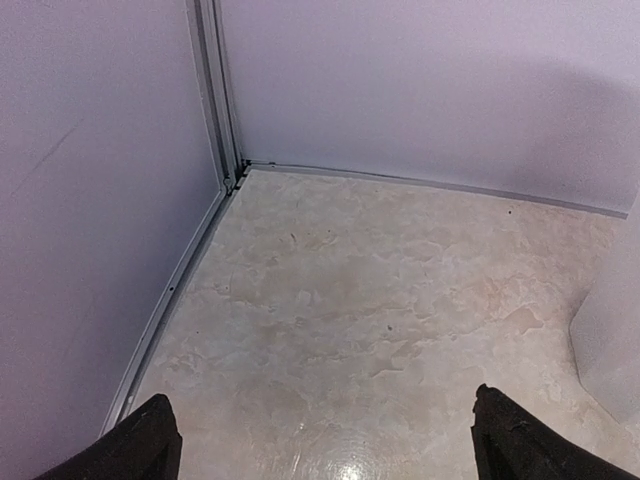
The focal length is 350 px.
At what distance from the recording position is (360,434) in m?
0.234

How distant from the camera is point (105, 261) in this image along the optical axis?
0.265 metres

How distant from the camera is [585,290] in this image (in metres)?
0.315

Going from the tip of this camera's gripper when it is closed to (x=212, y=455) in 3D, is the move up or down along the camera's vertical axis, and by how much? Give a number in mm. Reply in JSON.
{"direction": "down", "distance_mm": 109}

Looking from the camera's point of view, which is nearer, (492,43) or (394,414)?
(394,414)

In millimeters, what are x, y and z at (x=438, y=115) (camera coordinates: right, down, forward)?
(144, -153, 399)

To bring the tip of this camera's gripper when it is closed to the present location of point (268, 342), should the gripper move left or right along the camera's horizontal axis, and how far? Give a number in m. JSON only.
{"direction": "left", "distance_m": 0.046}

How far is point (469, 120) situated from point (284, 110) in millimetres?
235

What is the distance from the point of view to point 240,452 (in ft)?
0.735

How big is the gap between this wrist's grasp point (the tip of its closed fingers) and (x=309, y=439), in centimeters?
16.8

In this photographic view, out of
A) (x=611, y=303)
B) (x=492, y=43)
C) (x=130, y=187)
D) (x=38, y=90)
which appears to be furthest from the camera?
(x=492, y=43)

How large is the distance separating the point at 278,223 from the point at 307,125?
143 millimetres

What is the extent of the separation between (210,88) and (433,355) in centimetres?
39.1

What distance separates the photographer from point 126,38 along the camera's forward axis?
0.800ft

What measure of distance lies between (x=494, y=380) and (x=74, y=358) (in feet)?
1.134

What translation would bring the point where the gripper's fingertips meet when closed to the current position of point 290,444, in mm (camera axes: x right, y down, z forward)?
(-24, 99, 135)

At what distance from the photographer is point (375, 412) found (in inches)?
9.69

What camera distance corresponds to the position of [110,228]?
0.269m

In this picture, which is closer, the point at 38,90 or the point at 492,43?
the point at 38,90

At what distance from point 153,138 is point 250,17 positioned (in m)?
0.182

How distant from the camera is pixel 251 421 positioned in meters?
0.242

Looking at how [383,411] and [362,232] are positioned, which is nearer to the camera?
[383,411]

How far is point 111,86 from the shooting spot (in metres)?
0.242

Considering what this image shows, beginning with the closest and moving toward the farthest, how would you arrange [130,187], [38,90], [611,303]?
[38,90] < [611,303] < [130,187]

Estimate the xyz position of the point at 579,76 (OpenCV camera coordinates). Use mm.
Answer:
(312, -198, 313)

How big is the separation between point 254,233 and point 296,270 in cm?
7.2

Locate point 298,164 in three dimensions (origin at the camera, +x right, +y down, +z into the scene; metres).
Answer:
(-0.032, -0.108, 0.496)
